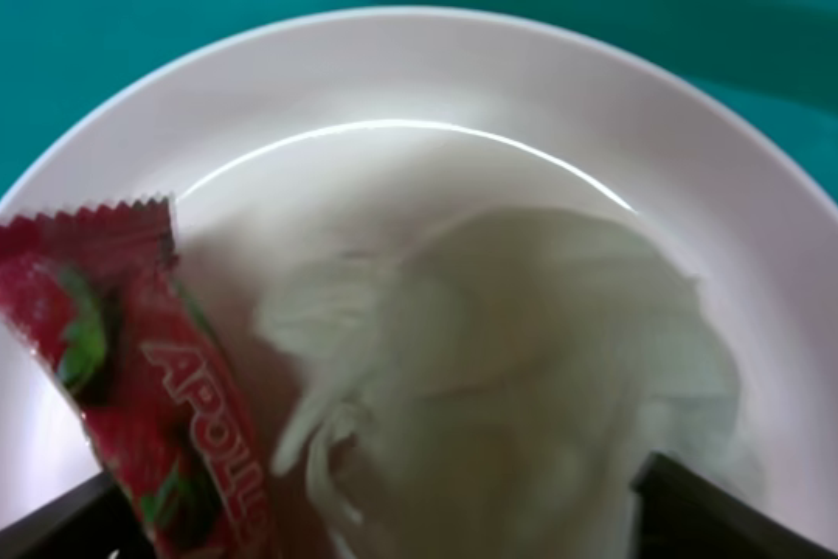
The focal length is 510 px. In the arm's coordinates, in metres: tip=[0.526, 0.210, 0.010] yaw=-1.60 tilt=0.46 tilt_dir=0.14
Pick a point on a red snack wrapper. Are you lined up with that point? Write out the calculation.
Red snack wrapper: at (124, 357)
Where the gripper would land: (397, 457)
Error right in the image ≈ -0.037 m
Error up in the image ≈ 0.022 m
Image right, in the arm's axes = (cos(yaw), sin(yaw)) = (cos(-1.60), sin(-1.60)) = (-0.029, -1.000)
Image up, in the arm's axes = (-sin(yaw), cos(yaw)) = (1.000, -0.029)
Move = error right · image right + error up · image up = -0.037 · (-0.029, -1.000) + 0.022 · (1.000, -0.029) = (0.023, 0.036) m
New position = tip + move = (0.526, 0.210) + (0.023, 0.036) = (0.549, 0.246) m
Distance to move = √(0.023² + 0.036²) = 0.043 m
Lined up (within 0.02 m)? 0.043 ≥ 0.02, so no
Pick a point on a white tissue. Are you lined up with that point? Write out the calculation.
White tissue: at (511, 357)
Where the gripper would land: (397, 457)
Error right in the image ≈ 0.021 m
Error up in the image ≈ 0.020 m
Image right, in the arm's axes = (cos(yaw), sin(yaw)) = (cos(-1.60), sin(-1.60)) = (-0.029, -1.000)
Image up, in the arm's axes = (-sin(yaw), cos(yaw)) = (1.000, -0.029)
Move = error right · image right + error up · image up = 0.021 · (-0.029, -1.000) + 0.020 · (1.000, -0.029) = (0.019, -0.022) m
New position = tip + move = (0.526, 0.210) + (0.019, -0.022) = (0.545, 0.188) m
Distance to move = √(0.019² + (-0.022)²) = 0.029 m
Lined up (within 0.02 m)? 0.029 ≥ 0.02, so no
